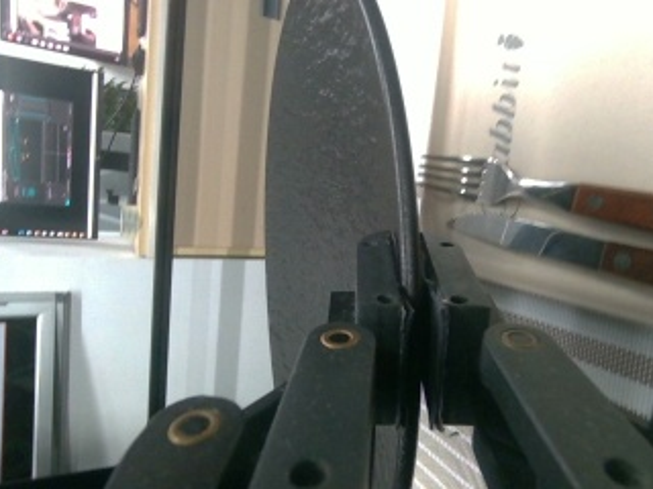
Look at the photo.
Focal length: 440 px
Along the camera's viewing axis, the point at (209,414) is 6.2 cm out.
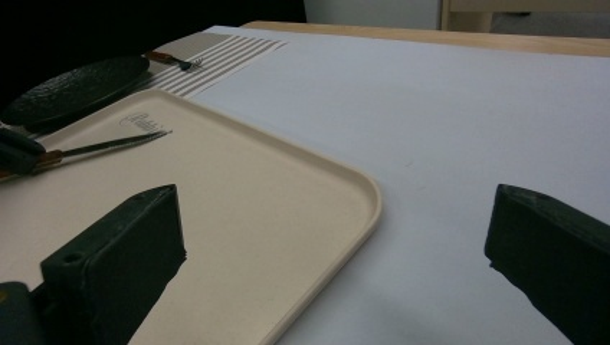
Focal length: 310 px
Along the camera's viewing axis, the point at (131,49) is 81.4 cm out.
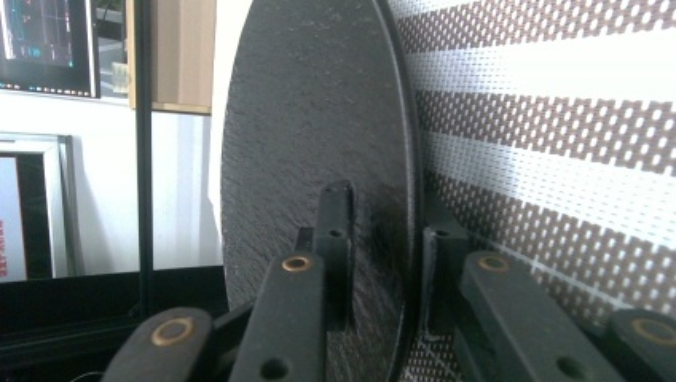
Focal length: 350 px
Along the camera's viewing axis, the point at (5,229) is 110.5 cm out.
